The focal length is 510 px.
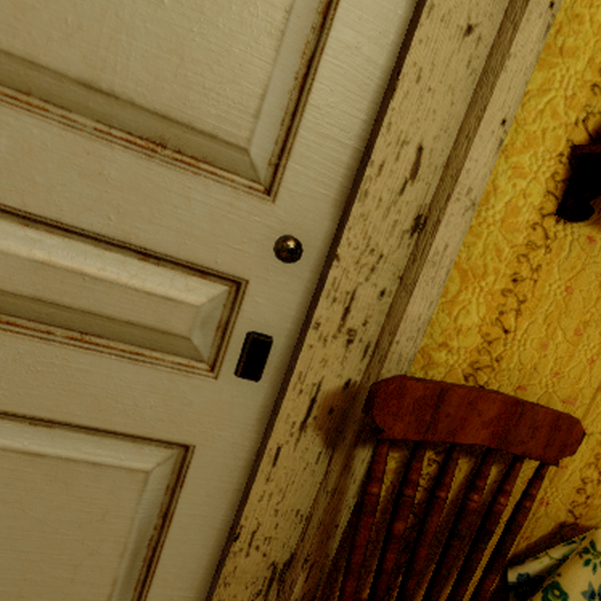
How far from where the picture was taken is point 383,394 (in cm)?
88

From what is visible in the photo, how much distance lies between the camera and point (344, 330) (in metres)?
1.04

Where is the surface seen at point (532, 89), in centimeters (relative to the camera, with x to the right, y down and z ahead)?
(45, -40, 101)

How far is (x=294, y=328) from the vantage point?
3.53 ft

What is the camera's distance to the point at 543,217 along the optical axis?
1084mm

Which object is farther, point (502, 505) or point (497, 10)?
point (502, 505)

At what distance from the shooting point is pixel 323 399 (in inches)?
42.1

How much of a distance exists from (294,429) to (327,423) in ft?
0.23

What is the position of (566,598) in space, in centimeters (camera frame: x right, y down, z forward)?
(62, 70, 110)

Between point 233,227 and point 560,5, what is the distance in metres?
0.70

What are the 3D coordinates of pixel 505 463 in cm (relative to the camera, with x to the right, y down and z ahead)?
(52, 41, 122)

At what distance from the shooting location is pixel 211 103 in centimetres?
95

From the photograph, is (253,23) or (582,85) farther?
(582,85)

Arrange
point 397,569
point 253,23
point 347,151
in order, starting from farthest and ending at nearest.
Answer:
point 397,569
point 347,151
point 253,23

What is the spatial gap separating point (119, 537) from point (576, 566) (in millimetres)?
1061

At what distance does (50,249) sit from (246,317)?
36 centimetres

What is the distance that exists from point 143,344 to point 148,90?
0.45 metres

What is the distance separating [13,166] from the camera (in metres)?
0.91

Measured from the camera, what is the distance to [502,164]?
1.04 meters

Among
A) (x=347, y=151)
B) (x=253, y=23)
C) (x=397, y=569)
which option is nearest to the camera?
(x=253, y=23)

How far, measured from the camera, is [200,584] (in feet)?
3.84

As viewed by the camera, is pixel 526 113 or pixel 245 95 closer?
pixel 245 95

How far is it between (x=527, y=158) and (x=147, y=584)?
1248 millimetres
